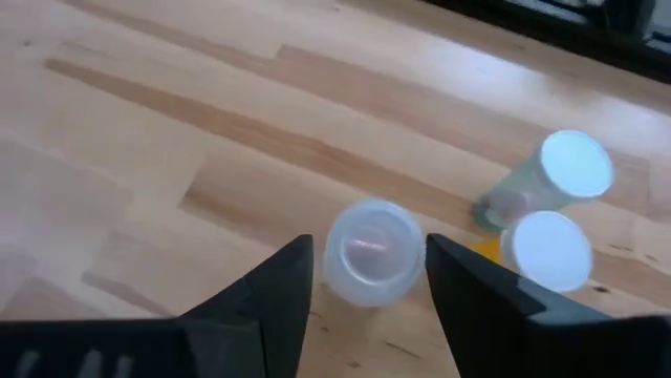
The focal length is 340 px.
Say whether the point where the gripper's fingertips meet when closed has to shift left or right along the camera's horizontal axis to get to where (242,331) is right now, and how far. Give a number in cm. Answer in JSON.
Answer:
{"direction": "left", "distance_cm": 2.6}

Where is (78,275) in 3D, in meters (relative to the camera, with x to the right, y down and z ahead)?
(-0.119, 0.039, 0.150)

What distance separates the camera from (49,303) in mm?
146

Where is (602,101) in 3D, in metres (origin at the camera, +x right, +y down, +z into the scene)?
(0.156, -0.053, 0.201)

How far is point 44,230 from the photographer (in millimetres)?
156

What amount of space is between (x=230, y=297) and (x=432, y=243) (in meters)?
0.059

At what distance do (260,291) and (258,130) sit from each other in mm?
127

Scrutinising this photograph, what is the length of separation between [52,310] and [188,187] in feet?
0.248

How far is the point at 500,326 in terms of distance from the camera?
0.065 m

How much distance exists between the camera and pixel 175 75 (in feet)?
0.622

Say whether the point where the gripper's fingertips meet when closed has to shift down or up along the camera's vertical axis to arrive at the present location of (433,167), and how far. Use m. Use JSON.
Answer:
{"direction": "up", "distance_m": 0.030}

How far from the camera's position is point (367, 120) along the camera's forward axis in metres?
0.187

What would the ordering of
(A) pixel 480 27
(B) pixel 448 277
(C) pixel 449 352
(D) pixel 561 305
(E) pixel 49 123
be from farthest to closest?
1. (A) pixel 480 27
2. (E) pixel 49 123
3. (C) pixel 449 352
4. (B) pixel 448 277
5. (D) pixel 561 305

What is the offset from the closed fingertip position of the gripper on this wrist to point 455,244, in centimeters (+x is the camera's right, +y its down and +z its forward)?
(2.1, -0.3, -1.3)

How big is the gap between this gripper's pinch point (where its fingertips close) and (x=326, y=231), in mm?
57

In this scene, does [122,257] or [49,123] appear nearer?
[122,257]

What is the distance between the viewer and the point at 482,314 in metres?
0.071

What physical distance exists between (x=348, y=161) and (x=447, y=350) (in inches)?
3.93

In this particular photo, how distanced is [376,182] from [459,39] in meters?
0.112

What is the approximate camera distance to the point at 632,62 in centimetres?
20.6

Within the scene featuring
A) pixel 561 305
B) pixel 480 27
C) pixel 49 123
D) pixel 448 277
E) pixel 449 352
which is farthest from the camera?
pixel 480 27

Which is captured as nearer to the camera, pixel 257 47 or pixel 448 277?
pixel 448 277

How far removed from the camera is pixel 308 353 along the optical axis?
0.145 meters

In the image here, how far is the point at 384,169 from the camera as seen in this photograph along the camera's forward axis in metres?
0.177

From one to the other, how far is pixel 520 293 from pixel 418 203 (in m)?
0.107

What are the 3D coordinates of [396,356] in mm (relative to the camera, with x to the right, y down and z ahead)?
(24, 72, 146)

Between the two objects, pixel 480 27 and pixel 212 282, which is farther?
pixel 480 27
